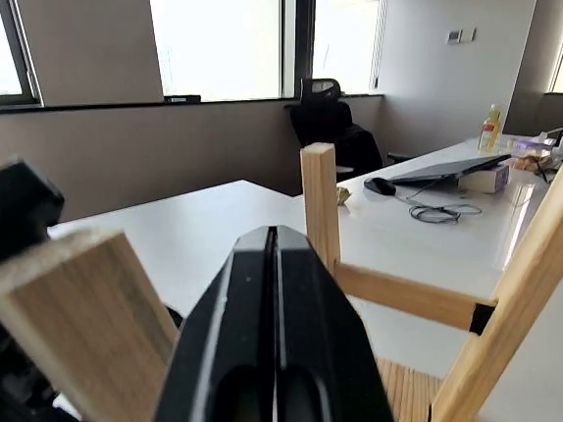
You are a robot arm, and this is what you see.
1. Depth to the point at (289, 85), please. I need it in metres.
1.881 m, roughly.
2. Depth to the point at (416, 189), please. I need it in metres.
0.867 m, roughly.
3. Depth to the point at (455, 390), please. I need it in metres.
0.209 m, roughly.
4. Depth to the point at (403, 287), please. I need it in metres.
0.217 m, roughly.
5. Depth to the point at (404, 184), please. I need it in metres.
0.909 m, roughly.
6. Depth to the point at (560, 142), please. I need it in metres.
1.177 m, roughly.
